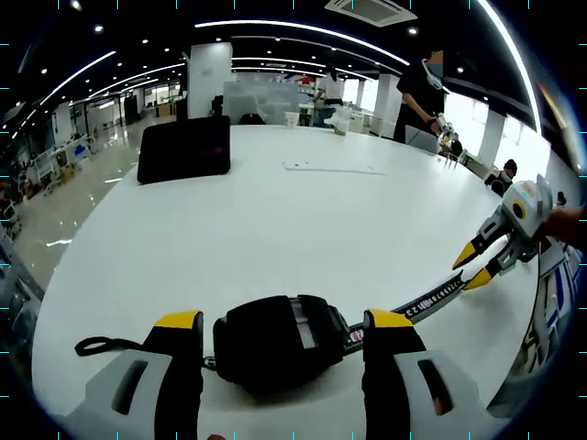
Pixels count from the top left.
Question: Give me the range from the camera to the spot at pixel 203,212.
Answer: about 28.7 cm

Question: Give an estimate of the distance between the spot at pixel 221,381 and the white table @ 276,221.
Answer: about 22.3 cm

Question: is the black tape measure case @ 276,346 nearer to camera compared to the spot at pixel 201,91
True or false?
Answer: true

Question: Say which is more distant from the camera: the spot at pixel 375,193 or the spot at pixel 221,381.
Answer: the spot at pixel 375,193

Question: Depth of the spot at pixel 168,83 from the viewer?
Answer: about 340.5 cm

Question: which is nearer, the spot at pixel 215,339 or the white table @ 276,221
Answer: the spot at pixel 215,339

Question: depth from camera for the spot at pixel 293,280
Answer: about 20.7 cm

